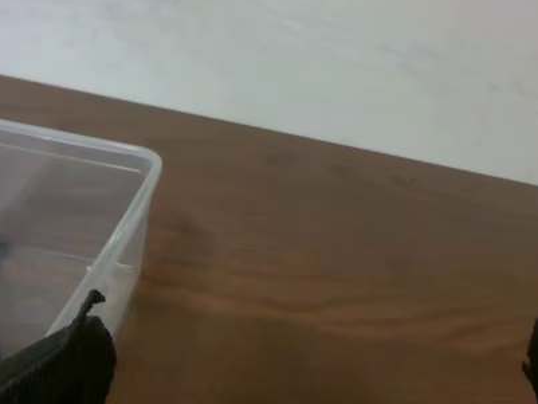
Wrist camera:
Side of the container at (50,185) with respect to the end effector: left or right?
To reach the container at (50,185), the hand has to go left.

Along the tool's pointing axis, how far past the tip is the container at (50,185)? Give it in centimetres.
The approach depth from the fingertips to the container at (50,185) is about 20.1 centimetres.

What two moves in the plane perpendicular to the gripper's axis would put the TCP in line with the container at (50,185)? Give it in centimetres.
In gripper coordinates, pointing the fingers straight at the container at (50,185) calls for a shift of 18.6 centimetres to the left and 4.9 centimetres down.

